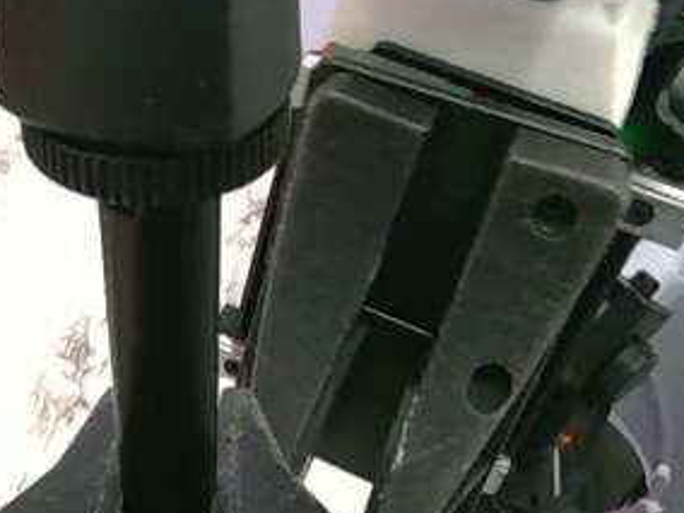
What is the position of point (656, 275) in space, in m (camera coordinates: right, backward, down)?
(0.153, -0.486, 0.010)

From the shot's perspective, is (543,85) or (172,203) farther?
(543,85)

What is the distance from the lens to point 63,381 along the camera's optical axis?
0.503 meters

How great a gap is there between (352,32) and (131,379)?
10.8cm

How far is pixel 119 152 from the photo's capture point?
0.072 meters

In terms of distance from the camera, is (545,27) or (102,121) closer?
(102,121)

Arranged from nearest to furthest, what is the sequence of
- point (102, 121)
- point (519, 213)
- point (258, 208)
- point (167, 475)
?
point (102, 121) → point (167, 475) → point (519, 213) → point (258, 208)

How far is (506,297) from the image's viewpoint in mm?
165

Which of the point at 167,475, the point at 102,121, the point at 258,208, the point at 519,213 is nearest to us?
the point at 102,121

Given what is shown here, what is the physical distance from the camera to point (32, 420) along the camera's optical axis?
1.569ft

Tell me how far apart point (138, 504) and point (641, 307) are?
42.6 centimetres

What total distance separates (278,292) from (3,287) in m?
0.407

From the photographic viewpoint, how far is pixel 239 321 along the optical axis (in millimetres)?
224

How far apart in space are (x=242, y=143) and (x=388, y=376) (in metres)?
0.120

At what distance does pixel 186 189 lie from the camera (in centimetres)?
7.4

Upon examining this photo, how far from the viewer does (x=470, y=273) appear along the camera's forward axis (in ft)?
0.545

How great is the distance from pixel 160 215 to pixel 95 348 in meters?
0.472

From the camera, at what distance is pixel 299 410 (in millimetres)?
177

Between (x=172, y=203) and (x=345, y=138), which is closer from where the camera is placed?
(x=172, y=203)

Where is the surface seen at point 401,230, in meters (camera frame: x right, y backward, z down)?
(0.010, -0.177, -0.005)

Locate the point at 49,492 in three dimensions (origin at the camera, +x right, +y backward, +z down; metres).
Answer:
(-0.031, -0.096, 0.025)

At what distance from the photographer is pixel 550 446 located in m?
0.586

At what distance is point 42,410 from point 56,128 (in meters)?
0.445
